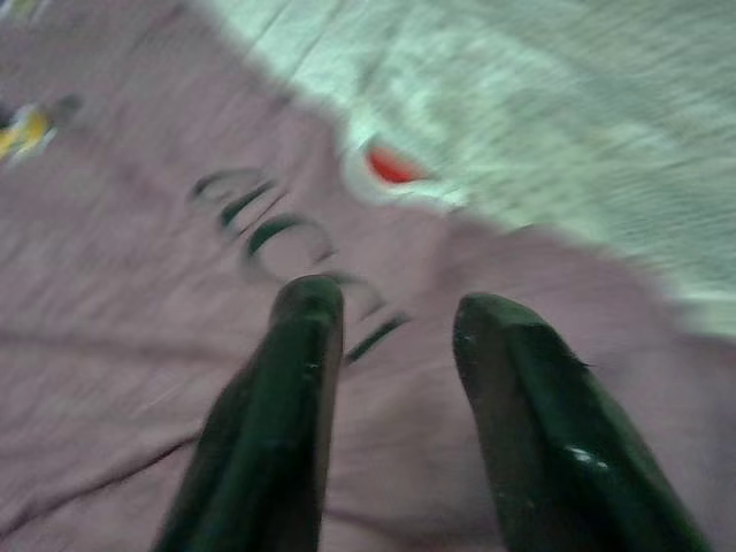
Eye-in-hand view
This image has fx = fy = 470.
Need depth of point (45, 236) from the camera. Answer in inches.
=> 12.3 inches
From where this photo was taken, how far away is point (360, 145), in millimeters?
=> 280 millimeters
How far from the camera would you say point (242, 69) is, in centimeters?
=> 39.6 centimeters
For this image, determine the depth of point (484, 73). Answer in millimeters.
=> 363 millimeters
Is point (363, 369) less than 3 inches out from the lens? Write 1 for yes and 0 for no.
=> 0
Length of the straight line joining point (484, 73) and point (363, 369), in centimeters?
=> 28.2 centimeters
